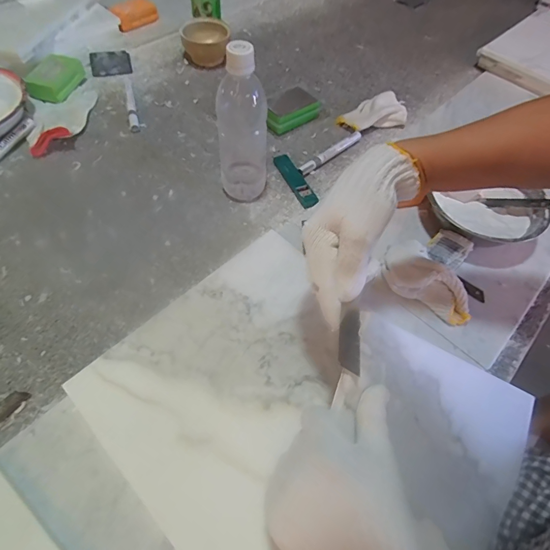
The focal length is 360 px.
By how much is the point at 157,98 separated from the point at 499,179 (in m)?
0.59

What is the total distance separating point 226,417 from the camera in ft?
1.19

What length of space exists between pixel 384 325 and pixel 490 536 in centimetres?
29.2

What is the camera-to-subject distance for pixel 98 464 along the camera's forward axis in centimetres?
34.0

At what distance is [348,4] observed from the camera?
906 mm

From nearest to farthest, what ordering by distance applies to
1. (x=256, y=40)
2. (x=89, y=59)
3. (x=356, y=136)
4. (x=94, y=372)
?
(x=94, y=372), (x=356, y=136), (x=89, y=59), (x=256, y=40)

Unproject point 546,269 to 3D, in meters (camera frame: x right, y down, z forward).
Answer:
(0.375, -0.008, 0.497)

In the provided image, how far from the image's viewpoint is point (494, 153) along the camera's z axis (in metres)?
0.28

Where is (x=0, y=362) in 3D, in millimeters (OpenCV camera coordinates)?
(-301, 96, 396)

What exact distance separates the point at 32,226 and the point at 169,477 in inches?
15.12

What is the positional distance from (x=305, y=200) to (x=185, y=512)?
40.8cm

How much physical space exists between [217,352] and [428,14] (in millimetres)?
1014

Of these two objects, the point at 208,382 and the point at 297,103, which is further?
the point at 297,103

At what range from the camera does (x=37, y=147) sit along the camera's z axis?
21.68 inches

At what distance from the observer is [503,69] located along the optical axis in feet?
2.40

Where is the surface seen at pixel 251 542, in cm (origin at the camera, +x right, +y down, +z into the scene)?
(-2.0, 22.9, 30.8)

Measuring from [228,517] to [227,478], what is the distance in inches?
1.21

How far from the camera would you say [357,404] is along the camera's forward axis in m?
0.28

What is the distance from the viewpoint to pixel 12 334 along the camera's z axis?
414 mm

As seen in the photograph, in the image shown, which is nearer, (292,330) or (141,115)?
(292,330)

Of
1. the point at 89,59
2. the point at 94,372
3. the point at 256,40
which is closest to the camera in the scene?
the point at 94,372

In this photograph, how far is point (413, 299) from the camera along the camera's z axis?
0.45 metres

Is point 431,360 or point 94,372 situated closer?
point 431,360
